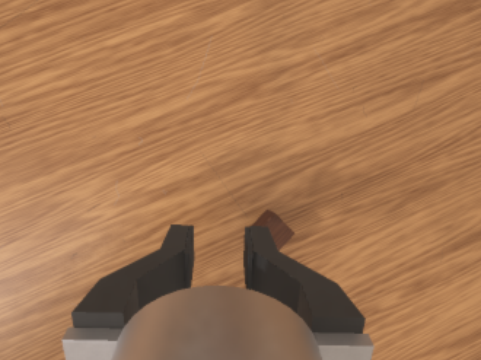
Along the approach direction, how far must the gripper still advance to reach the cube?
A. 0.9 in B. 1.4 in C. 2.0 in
C
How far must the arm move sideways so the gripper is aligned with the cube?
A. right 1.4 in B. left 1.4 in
A
